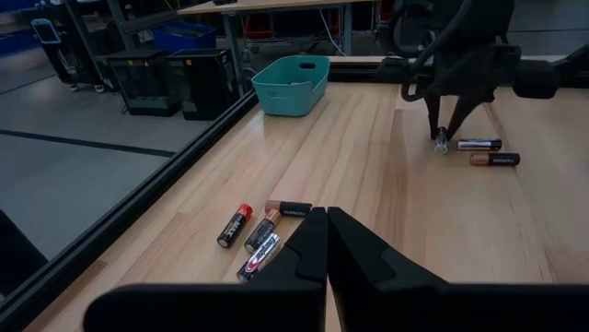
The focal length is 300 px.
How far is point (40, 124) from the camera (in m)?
2.81
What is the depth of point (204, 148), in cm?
43.3
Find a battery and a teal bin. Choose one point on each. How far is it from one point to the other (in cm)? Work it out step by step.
Battery: pixel (240, 218), depth ≈ 29.3 cm
Teal bin: pixel (281, 98), depth ≈ 47.5 cm
Difference across the image ≈ 16.3 cm
Depth difference = 47.5 − 29.3 = 18.2 cm
Total distance = √(difference across the image² + depth difference²) = √(16.3² + 18.2²) = 24.4 cm
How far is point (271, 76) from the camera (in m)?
0.55
